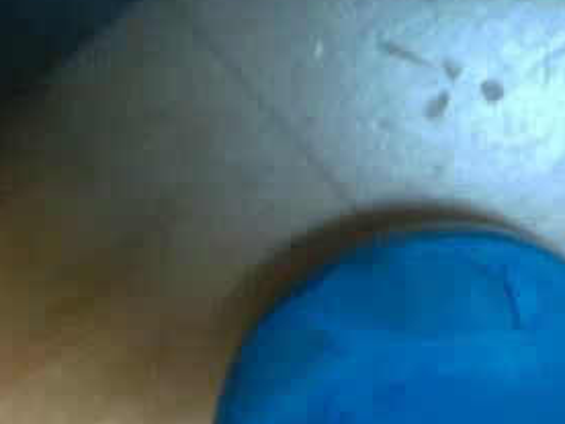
- distance camera the blue tamper at (x=447, y=367)
- Approximately 0.116 metres.
- depth from camera for pixel (x=541, y=338)
- 0.122 metres from the camera.
- How much is the distance from pixel (x=62, y=236) to the blue tamper at (x=447, y=367)?
- Just about 0.050 metres.
- Where along the depth axis is pixel (x=291, y=171), counting from the camera?
- Depth: 0.142 metres.
- Range to pixel (x=60, y=62)?
- Depth: 0.140 metres.
